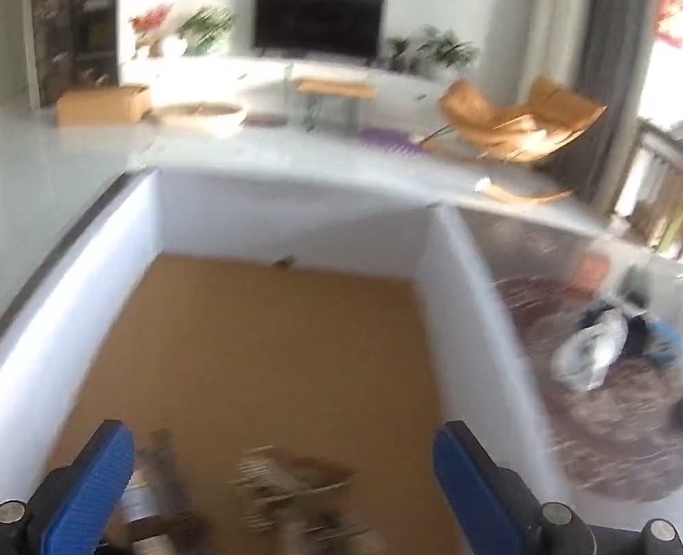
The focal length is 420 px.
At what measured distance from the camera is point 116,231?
0.336 metres

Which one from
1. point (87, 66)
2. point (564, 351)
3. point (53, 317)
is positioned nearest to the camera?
point (53, 317)

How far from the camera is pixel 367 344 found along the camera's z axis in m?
0.384

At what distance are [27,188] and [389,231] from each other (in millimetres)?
2131

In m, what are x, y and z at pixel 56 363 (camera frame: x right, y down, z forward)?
(-0.203, 0.059, 0.251)

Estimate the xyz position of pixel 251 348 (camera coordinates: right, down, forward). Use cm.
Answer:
(-7.7, 6.0, 35.3)

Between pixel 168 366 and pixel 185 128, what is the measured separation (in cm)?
248.5

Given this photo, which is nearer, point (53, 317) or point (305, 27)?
point (53, 317)

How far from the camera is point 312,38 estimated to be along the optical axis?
8.638ft

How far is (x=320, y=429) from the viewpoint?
300mm

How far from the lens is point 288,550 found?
215 millimetres

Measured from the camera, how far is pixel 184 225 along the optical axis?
0.444 m

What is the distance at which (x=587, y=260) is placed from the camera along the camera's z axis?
589 mm

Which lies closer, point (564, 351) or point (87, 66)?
point (564, 351)

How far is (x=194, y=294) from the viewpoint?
15.66 inches

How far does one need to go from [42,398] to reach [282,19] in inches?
117.54

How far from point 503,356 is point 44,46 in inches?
145.80

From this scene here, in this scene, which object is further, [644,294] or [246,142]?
[246,142]

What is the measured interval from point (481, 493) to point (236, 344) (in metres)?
0.301

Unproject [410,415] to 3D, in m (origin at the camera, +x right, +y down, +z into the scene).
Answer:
(0.057, 0.109, 0.325)

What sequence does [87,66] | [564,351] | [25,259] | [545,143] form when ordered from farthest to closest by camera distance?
1. [87,66]
2. [545,143]
3. [25,259]
4. [564,351]

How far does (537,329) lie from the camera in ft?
1.387

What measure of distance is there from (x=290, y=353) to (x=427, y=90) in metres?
2.827
